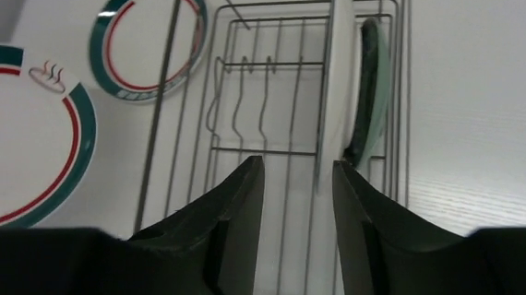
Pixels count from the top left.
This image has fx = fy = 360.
- the small plate at (48,118) left or right of hand: Left
- the white plate at (341,83) left/right from fingers: Right: 0.033 m
- end effector advance needed to reach the white plate at (341,83): 0.111 m
- remaining fingertip advance to the small plate at (48,118): 0.156 m
